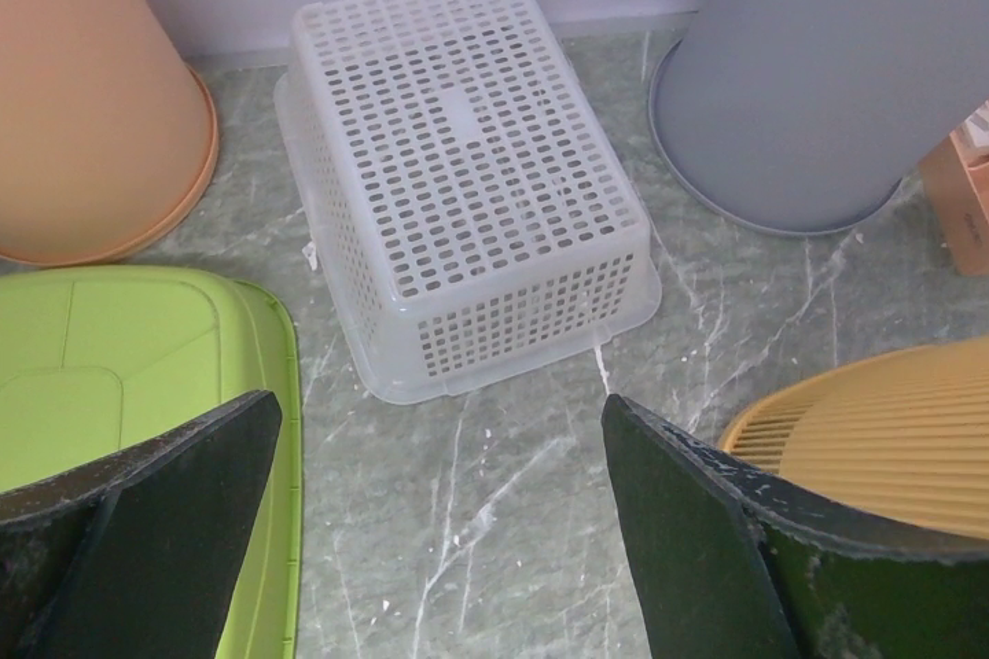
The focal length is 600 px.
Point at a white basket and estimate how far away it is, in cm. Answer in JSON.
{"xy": [478, 218], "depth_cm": 41.1}
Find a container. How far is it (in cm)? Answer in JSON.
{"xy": [58, 363], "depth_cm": 39.2}
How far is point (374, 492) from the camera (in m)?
0.45
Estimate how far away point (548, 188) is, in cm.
42.0
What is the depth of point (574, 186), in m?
0.42
